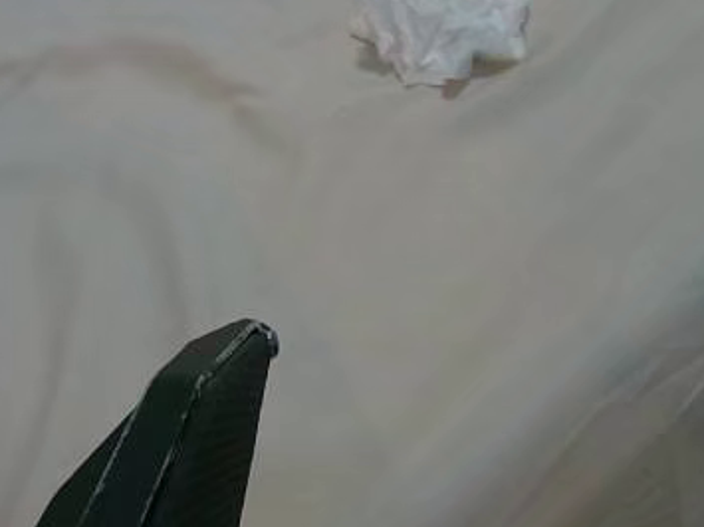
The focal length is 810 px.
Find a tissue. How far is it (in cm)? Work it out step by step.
Position in the image: (443, 20)
Edges: (354, 23), (526, 25)
Apparent span = sqrt((526 - 354)^2 + (25 - 23)^2) = 172 px
True span: about 7.2 cm
Distance = focal length * true span / apparent span = 810 * 7.2 / 172 = 33.9 cm
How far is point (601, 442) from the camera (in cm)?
25.3
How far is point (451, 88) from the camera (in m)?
0.320
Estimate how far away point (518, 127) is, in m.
0.304
